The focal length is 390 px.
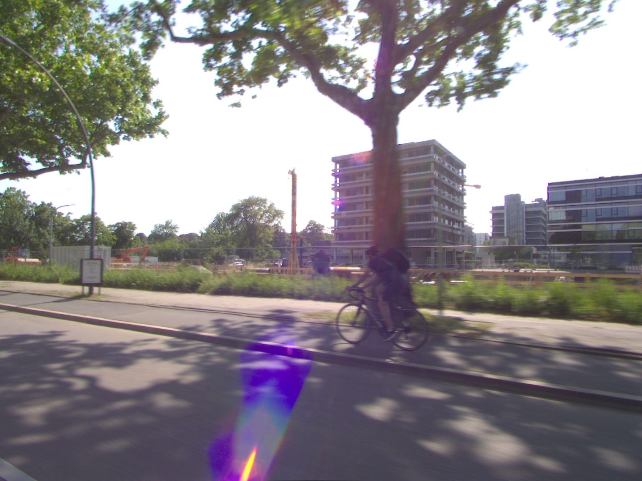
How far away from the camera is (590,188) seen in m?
77.3

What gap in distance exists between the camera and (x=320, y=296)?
1316 centimetres

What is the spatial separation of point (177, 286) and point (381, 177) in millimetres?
11583

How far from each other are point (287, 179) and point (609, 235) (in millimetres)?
60974

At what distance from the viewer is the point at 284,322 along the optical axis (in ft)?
29.9

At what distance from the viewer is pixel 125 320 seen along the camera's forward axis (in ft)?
31.1

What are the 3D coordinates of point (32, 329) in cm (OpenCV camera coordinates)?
(-659, 195, 880)

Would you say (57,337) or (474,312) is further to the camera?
(474,312)

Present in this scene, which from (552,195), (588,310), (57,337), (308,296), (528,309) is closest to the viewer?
(57,337)

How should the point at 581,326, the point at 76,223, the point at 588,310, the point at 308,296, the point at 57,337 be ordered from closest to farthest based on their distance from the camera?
the point at 57,337 < the point at 581,326 < the point at 588,310 < the point at 308,296 < the point at 76,223

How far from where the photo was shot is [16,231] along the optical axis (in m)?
62.1

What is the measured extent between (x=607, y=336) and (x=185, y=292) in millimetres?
14072

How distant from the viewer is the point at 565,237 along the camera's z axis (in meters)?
79.2

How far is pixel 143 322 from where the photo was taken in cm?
930

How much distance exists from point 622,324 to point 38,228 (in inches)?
3181

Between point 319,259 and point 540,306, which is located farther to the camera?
point 319,259

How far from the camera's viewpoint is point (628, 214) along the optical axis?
242 ft

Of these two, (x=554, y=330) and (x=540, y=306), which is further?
(x=540, y=306)

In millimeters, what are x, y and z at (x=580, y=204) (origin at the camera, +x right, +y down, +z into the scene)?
(50266, -6753, 78062)

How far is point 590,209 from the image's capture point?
253ft

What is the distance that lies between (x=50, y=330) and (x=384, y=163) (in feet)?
27.1

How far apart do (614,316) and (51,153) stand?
2692cm

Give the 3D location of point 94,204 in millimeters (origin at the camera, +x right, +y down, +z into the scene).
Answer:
(-8548, -1316, 14676)
